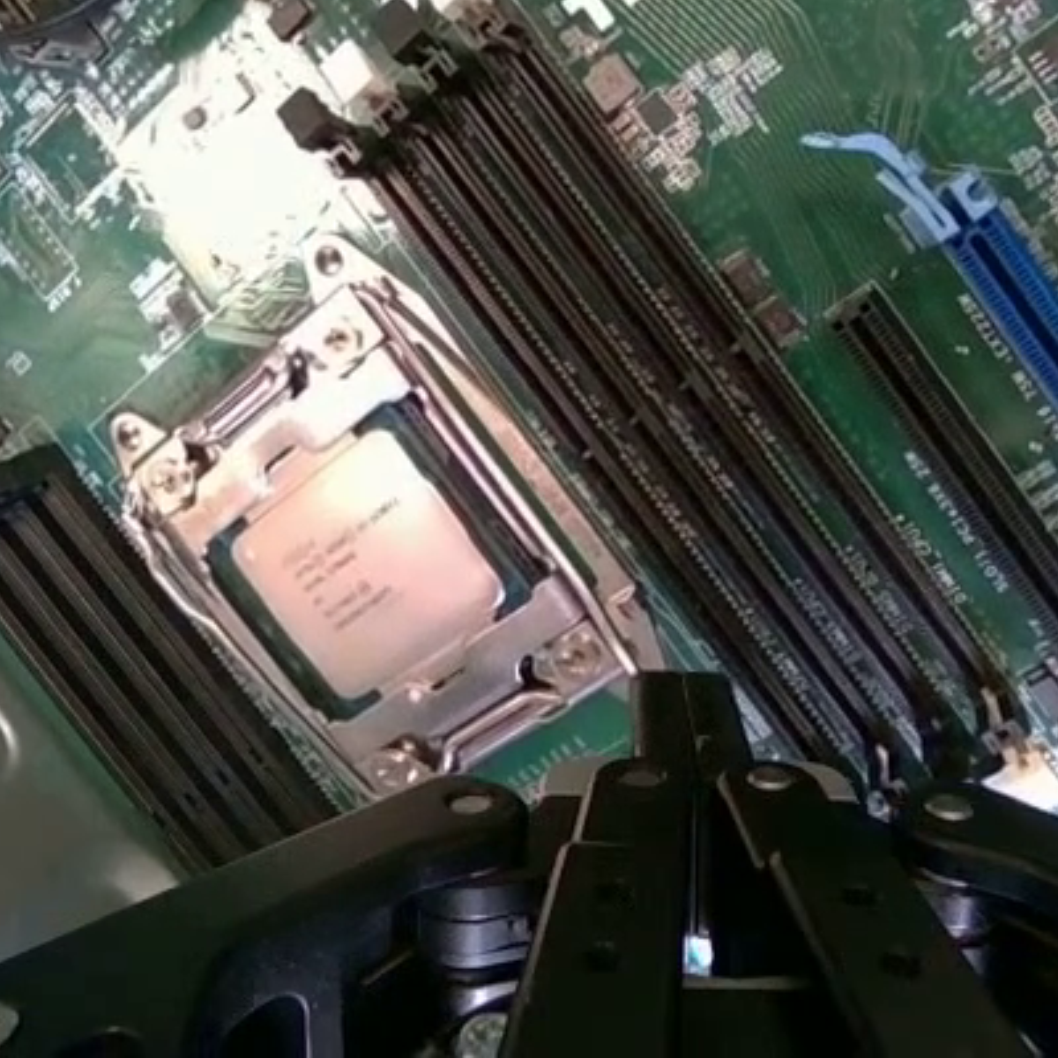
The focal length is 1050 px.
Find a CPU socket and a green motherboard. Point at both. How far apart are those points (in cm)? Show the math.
CPU socket: pixel (355, 517), depth ~ 18.4 cm
Green motherboard: pixel (112, 210), depth ~ 19.1 cm
Difference across the image ~ 7.3 cm
Depth difference = 19.1 - 18.4 = 0.7 cm
Straight-line distance = sqrt(difference across the image**2 + depth difference**2) = sqrt(7.3**2 + 0.7**2) = 7.3 cm
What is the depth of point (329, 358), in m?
0.180
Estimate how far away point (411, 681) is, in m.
0.191
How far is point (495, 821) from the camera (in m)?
0.104
